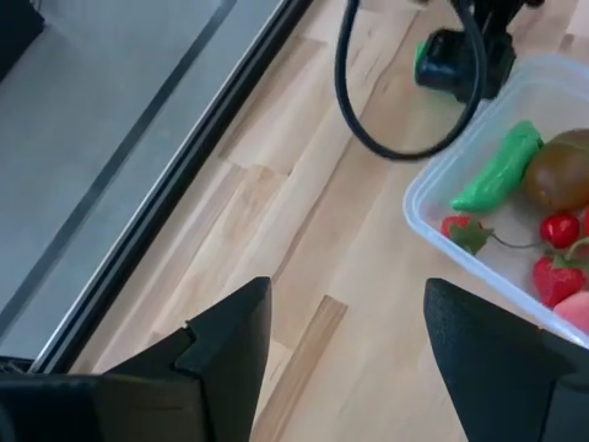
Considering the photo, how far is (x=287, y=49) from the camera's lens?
453mm

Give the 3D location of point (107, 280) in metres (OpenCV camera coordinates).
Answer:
(-0.180, 0.058, 0.390)

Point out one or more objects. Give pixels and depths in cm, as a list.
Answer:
- brown kiwi-like ball [574, 166]: 26.7 cm

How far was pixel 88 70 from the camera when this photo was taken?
222.0 cm

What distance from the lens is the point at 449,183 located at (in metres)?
0.335

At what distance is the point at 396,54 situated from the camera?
405 millimetres

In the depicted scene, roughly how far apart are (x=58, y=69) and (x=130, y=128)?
76.6cm

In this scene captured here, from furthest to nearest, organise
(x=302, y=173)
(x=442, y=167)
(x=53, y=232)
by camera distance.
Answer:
(x=53, y=232) > (x=302, y=173) > (x=442, y=167)

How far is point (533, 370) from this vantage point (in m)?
0.060

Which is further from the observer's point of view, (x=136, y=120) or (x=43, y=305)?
(x=136, y=120)

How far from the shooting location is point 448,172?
1.113 ft

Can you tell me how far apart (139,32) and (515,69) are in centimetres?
232.0

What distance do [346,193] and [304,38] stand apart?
0.678ft

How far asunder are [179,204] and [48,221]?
5.842ft

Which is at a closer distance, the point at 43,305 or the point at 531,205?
the point at 531,205

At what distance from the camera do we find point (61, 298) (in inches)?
66.24

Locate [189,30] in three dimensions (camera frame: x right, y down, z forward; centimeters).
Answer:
(-54.6, -99.8, 210.5)

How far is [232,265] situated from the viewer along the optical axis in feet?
1.204
